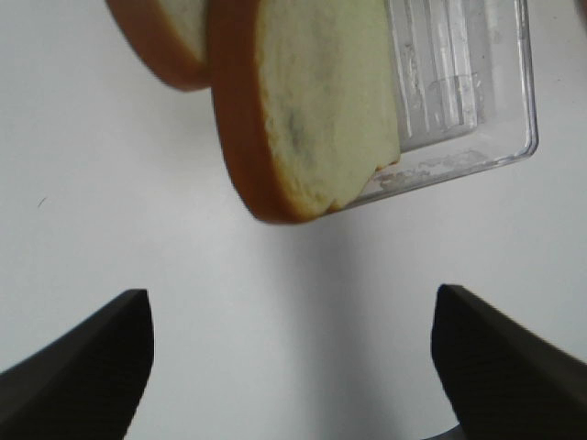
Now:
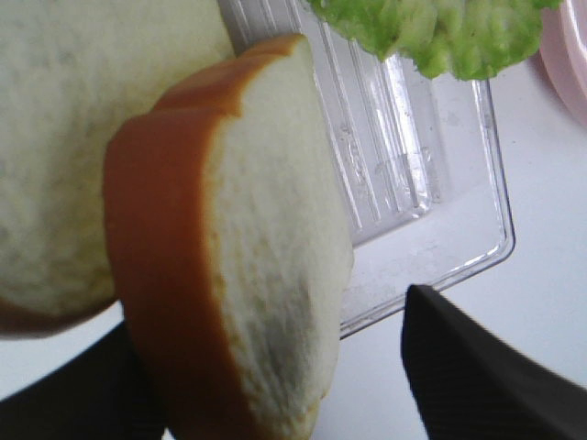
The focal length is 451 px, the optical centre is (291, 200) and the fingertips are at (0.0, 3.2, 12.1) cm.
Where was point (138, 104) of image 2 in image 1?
out of view
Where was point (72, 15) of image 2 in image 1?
out of view
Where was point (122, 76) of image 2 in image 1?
out of view
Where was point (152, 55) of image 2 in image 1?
out of view
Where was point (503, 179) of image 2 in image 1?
[532, 88]
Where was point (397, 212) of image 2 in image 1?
[444, 127]
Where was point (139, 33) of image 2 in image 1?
out of view
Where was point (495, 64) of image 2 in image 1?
out of view
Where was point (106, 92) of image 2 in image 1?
out of view
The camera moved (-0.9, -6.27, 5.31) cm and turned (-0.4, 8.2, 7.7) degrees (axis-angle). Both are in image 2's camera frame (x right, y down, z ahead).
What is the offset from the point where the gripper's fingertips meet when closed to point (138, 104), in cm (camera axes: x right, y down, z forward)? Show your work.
Match in image 1: out of view, so can't triangulate
Depth ≈ 11.8 cm
Right of the camera = (x − centre x) × depth / focal length = (138 − 291) × 11.8 / 451 = -4.0 cm
Down from the camera = (y − centre y) × depth / focal length = (104 − 200) × 11.8 / 451 = -2.5 cm
Offset = (right, down, depth) − fingertips = (-4.0, -2.5, 11.8) − (0.0, 3.2, 12.1) = (-4.0, -5.7, -0.3) cm
Between the fingers? no
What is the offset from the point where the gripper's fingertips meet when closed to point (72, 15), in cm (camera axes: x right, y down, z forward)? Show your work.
Match in image 1: out of view, so can't triangulate
Depth ≈ 10.3 cm
Right of the camera = (x − centre x) × depth / focal length = (72 − 291) × 10.3 / 451 = -5.0 cm
Down from the camera = (y − centre y) × depth / focal length = (15 − 200) × 10.3 / 451 = -4.2 cm
Offset = (right, down, depth) − fingertips = (-5.0, -4.2, 10.3) − (0.0, 3.2, 12.1) = (-5.0, -7.4, -1.8) cm
Between the fingers? no
